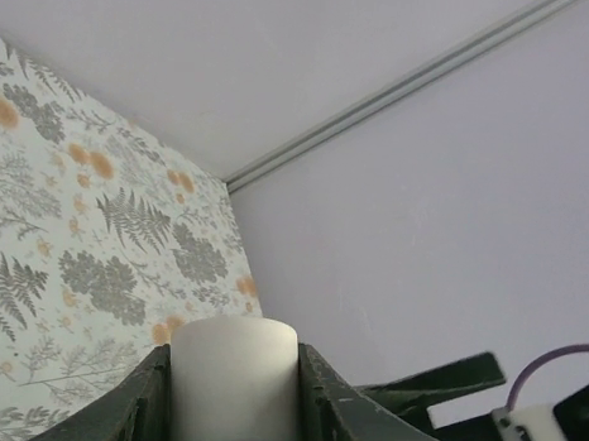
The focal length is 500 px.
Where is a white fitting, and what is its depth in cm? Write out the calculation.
Location: (235, 383)
Edge pixels: (171, 422), (298, 422)
Size in pixels = 298 - 171 = 127 px
True size ≈ 3.2 cm
Depth = focal length × true size / size in pixels = 500 × 3.2 / 127 = 12.6 cm
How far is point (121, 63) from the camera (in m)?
0.67
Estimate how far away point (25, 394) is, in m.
0.43
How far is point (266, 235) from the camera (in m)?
0.99
